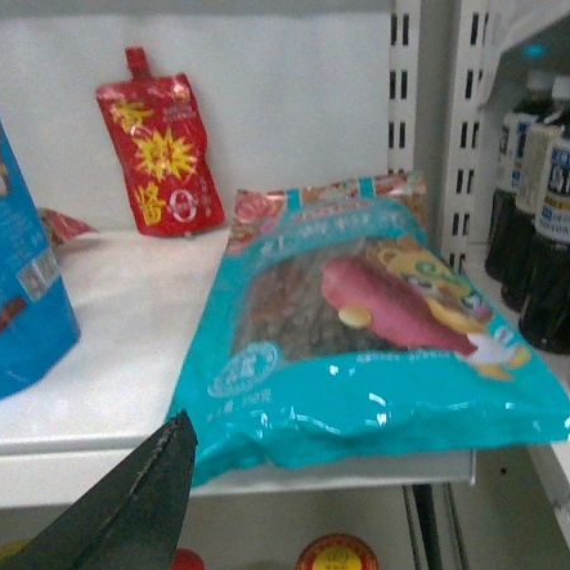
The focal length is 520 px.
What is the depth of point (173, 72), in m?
0.499
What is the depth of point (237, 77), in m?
0.506
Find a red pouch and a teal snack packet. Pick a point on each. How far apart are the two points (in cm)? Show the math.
Red pouch: pixel (160, 162), depth ≈ 51.8 cm
Teal snack packet: pixel (359, 335), depth ≈ 29.1 cm
Gap across the image ≈ 25.8 cm
Depth gap = 51.8 - 29.1 = 22.7 cm
Total distance = √(gap across the image² + depth gap²) = √(25.8² + 22.7²) = 34.4 cm
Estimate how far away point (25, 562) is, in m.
0.065
